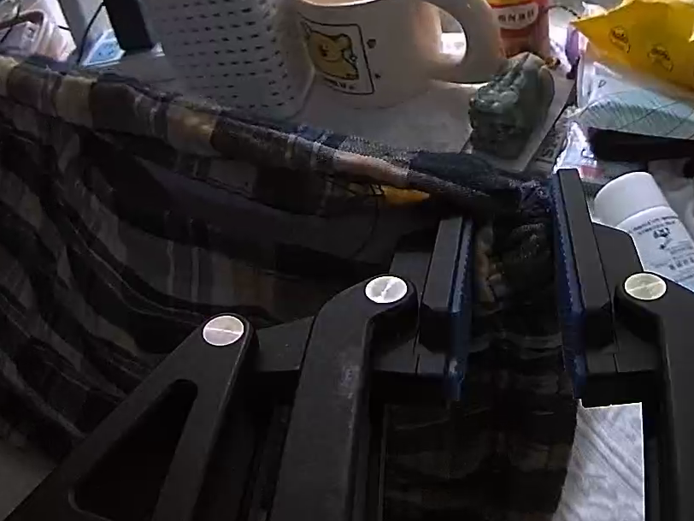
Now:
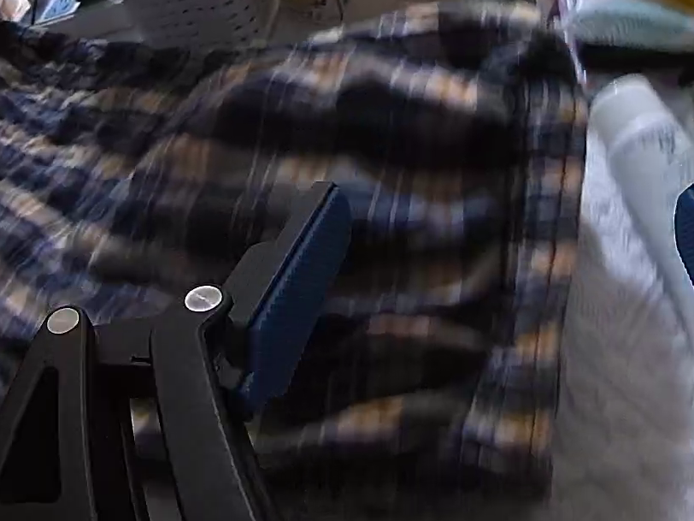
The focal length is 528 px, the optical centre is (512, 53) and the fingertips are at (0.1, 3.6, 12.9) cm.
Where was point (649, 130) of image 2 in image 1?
[646, 223]
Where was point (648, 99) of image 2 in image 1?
[649, 191]
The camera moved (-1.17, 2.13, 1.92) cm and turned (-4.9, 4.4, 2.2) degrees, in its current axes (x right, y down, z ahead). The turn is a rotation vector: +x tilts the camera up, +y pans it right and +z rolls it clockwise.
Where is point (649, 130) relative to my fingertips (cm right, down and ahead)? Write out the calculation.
In image 1: (646, 223)
Lens distortion: too large to triangulate
Estimated depth ≈ 21.0 cm
Right of the camera ≈ 5.6 cm
Down from the camera ≈ 3.1 cm
From the fingertips = (right, down, depth) - fingertips = (5.6, 3.1, 21.0) - (0.1, 3.6, 12.9) = (5.5, -0.5, 8.1) cm
Between the fingers? no
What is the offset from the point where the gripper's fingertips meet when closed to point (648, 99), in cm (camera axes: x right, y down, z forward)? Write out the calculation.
In image 1: (649, 191)
Lens distortion: too large to triangulate
Estimated depth ≈ 22.2 cm
Right of the camera = (x - centre x) × depth / focal length = (648 - 512) × 22.2 / 528 = 5.7 cm
Down from the camera = (y - centre y) × depth / focal length = (99 - 53) × 22.2 / 528 = 1.9 cm
From the fingertips = (right, down, depth) - fingertips = (5.7, 1.9, 22.2) - (0.1, 3.6, 12.9) = (5.6, -1.7, 9.3) cm
Between the fingers? no
